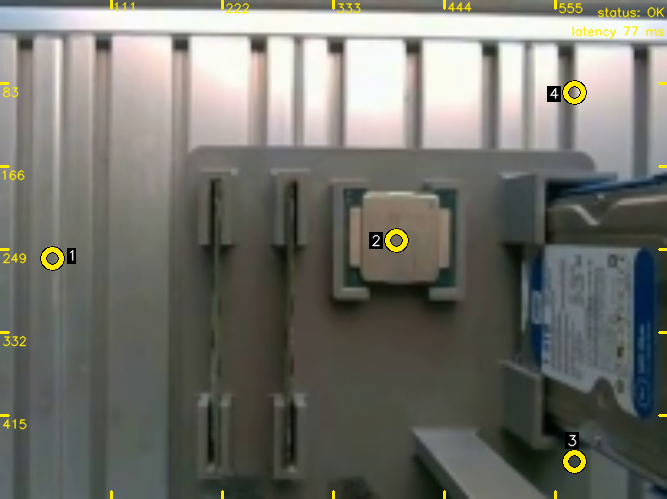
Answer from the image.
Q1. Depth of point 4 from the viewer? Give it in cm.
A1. 37.3 centimetres.

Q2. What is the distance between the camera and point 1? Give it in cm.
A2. 34.3 centimetres.

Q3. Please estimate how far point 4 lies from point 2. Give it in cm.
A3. 12.7 centimetres.

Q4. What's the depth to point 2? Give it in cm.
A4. 34.0 centimetres.

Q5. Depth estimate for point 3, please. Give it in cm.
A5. 36.9 centimetres.

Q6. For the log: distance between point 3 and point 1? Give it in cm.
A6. 28.6 centimetres.

